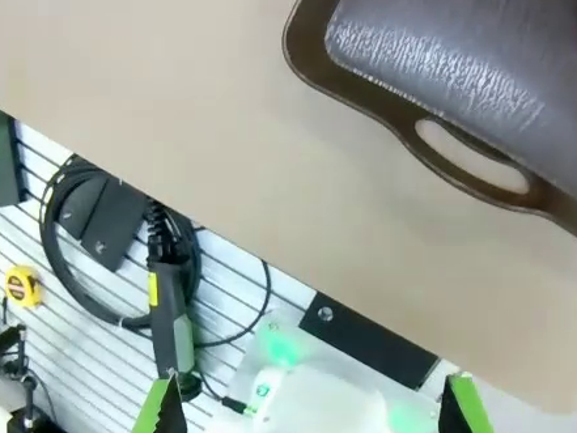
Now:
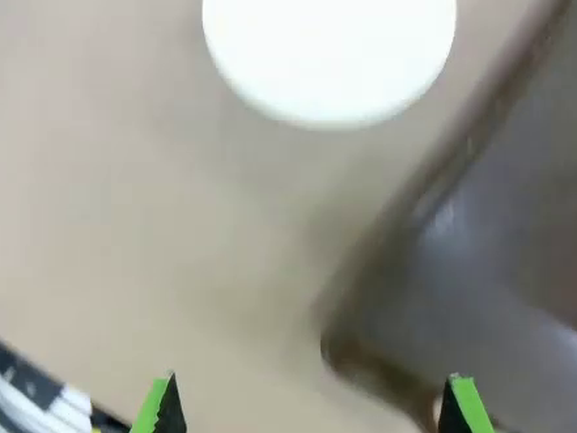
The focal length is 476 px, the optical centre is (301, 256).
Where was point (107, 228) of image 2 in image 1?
[127, 17]
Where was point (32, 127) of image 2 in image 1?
out of view
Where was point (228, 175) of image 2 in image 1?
out of view
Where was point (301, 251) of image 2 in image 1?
out of view
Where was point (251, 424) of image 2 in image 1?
[250, 171]
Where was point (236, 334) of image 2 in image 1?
[227, 77]
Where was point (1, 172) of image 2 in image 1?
[56, 4]
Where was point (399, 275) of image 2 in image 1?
out of view
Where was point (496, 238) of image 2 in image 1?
out of view
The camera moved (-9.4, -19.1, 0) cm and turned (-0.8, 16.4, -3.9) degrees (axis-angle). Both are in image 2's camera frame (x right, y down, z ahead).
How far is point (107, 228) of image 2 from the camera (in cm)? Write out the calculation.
Match in image 1: (127, 17)
Lens distortion: too large to triangulate
Depth by eye ≈ 27.7 cm
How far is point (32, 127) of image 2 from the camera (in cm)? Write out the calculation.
Match in image 1: out of view, so can't triangulate
Depth by eye ≈ 25.7 cm
